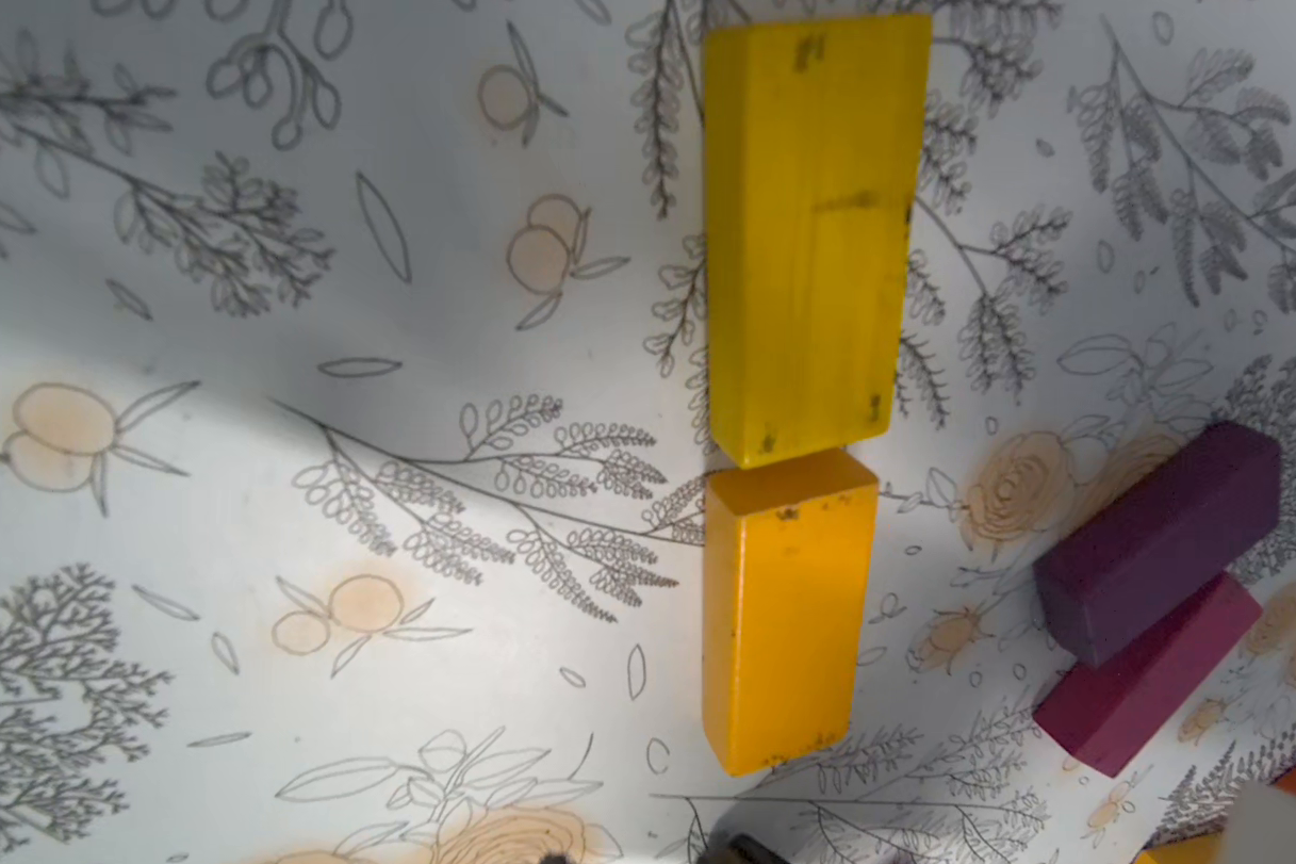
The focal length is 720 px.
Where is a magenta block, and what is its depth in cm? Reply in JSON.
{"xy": [1144, 689], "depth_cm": 19.1}
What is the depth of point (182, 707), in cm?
11.7
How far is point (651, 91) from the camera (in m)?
0.102
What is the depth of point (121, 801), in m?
0.120
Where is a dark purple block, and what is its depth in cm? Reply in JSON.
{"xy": [1158, 555], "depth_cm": 16.8}
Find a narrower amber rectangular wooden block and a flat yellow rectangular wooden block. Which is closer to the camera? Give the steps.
Narrower amber rectangular wooden block: at (788, 618), depth ≈ 13.3 cm
Flat yellow rectangular wooden block: at (805, 231), depth ≈ 10.3 cm
Depths: 10.3 < 13.3
Answer: flat yellow rectangular wooden block
